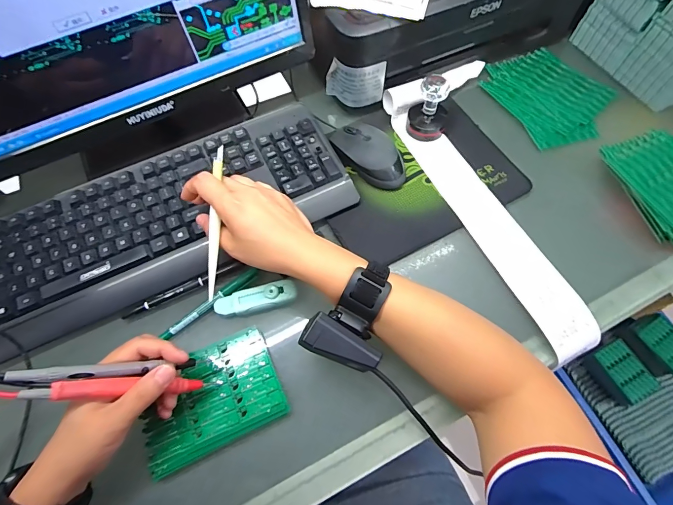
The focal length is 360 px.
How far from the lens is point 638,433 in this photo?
2.912 feet

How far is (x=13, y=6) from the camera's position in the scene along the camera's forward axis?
31.9 cm

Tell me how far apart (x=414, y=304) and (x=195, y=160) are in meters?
0.318

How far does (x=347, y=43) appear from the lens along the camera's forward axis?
44.1cm

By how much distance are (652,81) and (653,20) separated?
0.248 feet

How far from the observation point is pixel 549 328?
378 mm

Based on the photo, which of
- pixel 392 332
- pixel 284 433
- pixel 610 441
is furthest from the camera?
pixel 610 441

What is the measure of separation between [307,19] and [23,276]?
43.7 centimetres

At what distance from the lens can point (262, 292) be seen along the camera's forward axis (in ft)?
1.281

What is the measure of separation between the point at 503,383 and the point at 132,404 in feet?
0.970

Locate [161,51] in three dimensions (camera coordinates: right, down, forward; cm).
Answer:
(-26.0, -29.9, 53.7)

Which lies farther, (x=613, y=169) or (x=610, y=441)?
(x=610, y=441)

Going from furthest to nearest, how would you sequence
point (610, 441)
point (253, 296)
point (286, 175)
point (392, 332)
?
point (610, 441), point (286, 175), point (253, 296), point (392, 332)

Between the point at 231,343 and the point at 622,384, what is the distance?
970 mm

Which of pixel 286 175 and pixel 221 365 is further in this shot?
pixel 286 175

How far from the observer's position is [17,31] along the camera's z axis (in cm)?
33.1

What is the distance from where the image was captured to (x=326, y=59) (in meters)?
0.475

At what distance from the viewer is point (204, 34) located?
0.406 m

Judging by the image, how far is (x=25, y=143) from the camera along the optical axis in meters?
0.401

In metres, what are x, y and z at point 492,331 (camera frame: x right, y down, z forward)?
(0.132, 0.067, 0.308)

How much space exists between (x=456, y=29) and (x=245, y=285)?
42.3cm

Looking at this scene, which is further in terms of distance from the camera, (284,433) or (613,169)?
(613,169)

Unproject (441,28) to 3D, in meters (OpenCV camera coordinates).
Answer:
(0.135, -0.287, 0.465)
